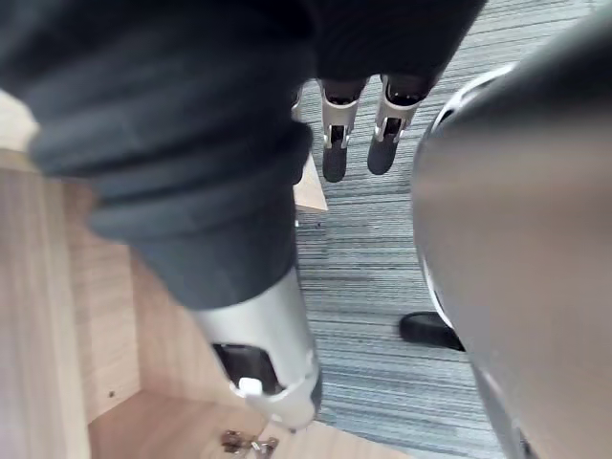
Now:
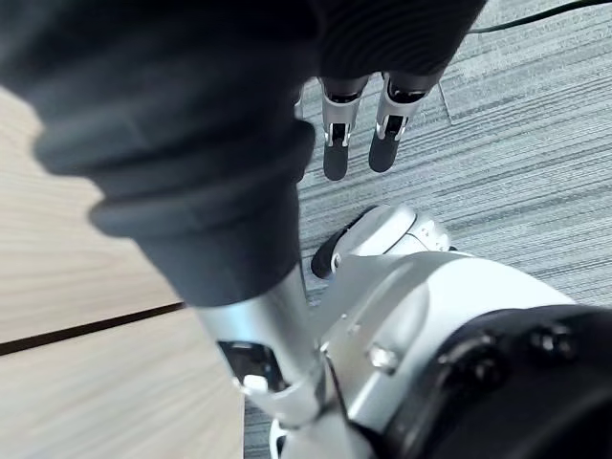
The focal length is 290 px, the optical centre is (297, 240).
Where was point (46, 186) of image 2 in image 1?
hidden
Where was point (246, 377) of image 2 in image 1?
on the gripper
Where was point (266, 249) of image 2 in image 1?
on the gripper
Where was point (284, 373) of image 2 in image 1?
on the gripper
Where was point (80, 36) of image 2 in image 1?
on the gripper
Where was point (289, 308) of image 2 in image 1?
moved
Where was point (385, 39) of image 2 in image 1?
on the gripper
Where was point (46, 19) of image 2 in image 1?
on the gripper
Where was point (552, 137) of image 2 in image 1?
out of view
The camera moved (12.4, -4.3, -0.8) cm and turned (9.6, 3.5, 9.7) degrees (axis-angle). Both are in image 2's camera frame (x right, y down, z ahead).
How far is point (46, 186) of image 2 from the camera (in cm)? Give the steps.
Same point in image 1: hidden, so can't triangulate
Depth: about 37.6 cm
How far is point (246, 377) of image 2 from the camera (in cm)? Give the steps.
Same point in image 1: it moves with the camera, so can't triangulate
Depth: about 7.9 cm
